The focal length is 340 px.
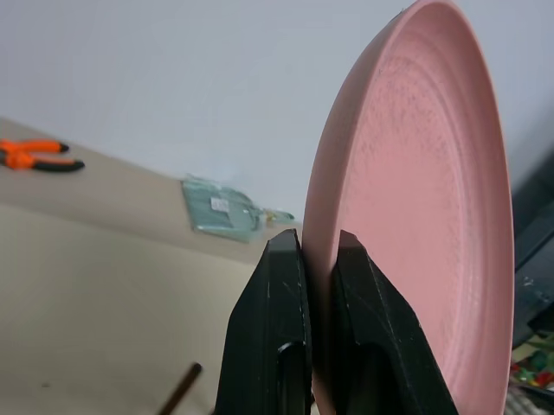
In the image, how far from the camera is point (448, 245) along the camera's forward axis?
0.203 metres

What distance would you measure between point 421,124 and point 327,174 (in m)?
0.113

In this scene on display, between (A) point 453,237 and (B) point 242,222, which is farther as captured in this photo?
(B) point 242,222

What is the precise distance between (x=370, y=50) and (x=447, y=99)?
0.106 m

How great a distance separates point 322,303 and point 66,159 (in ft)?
1.602

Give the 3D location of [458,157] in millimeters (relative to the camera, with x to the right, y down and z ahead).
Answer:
(108, -31, 202)

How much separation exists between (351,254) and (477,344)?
181 mm

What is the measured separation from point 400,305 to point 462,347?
0.174 meters

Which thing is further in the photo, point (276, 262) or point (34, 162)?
point (34, 162)

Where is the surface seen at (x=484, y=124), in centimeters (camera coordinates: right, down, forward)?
(12.3, -5.0, 20.0)

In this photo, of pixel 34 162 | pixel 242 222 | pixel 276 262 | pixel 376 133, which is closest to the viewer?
pixel 276 262

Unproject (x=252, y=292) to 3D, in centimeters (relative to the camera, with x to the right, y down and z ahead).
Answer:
(-0.5, 1.7, 6.8)

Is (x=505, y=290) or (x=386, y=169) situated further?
(x=505, y=290)

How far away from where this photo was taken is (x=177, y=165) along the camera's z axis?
583mm

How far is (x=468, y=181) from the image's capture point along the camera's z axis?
212 millimetres

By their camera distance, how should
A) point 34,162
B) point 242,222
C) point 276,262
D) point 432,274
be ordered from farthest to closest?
point 242,222 → point 34,162 → point 432,274 → point 276,262

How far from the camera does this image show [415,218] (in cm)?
16.9

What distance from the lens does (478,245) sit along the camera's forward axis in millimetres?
220

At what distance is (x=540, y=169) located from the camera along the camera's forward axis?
35.94 inches

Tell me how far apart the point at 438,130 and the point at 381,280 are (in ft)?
0.467

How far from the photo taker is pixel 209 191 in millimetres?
587

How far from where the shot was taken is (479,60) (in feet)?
0.563

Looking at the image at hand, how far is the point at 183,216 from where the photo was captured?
509 millimetres
